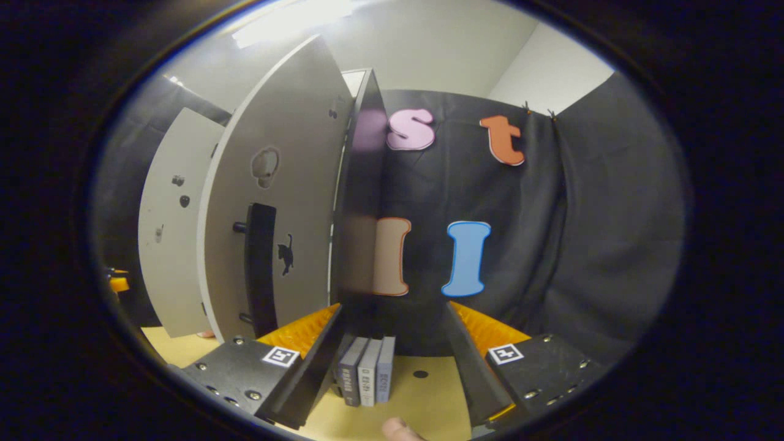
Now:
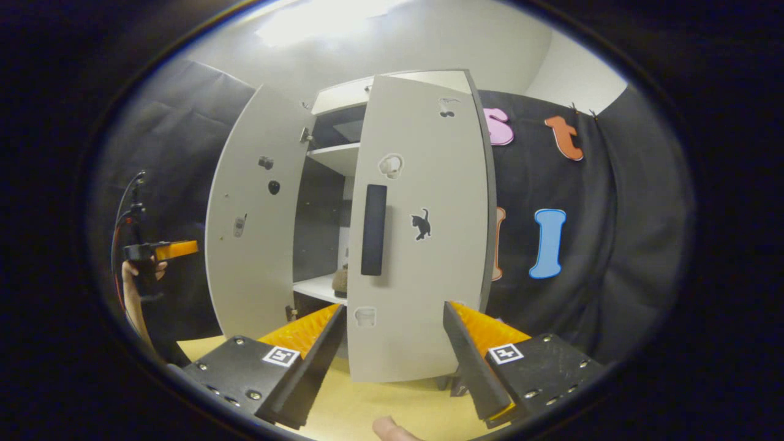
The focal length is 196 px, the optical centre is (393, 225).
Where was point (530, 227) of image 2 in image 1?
[442, 241]
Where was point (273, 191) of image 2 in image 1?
[184, 204]
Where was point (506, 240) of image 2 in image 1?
[411, 254]
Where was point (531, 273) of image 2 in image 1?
[444, 290]
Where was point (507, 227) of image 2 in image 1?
[413, 240]
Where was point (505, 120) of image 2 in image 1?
[428, 121]
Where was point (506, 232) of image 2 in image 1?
[411, 245]
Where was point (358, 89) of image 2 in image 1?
hidden
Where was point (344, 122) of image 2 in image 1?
hidden
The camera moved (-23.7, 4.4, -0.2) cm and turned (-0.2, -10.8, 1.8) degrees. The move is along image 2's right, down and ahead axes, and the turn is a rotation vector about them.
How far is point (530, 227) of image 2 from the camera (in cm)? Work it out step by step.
Same point in image 1: (442, 241)
Lens distortion: too large to triangulate
Estimated depth ≈ 62.3 cm
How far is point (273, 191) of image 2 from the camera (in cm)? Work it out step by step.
Same point in image 1: (184, 204)
Lens distortion: too large to triangulate
Estimated depth ≈ 41.6 cm
